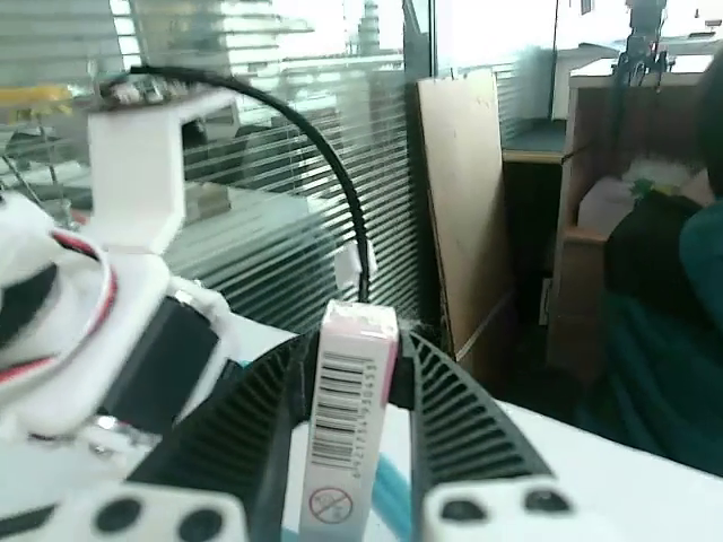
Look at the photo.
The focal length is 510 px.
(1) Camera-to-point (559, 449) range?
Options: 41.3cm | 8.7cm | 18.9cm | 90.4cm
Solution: 41.3cm
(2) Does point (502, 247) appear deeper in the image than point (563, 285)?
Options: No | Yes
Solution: Yes
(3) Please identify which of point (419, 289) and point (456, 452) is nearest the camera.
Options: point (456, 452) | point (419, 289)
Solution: point (456, 452)
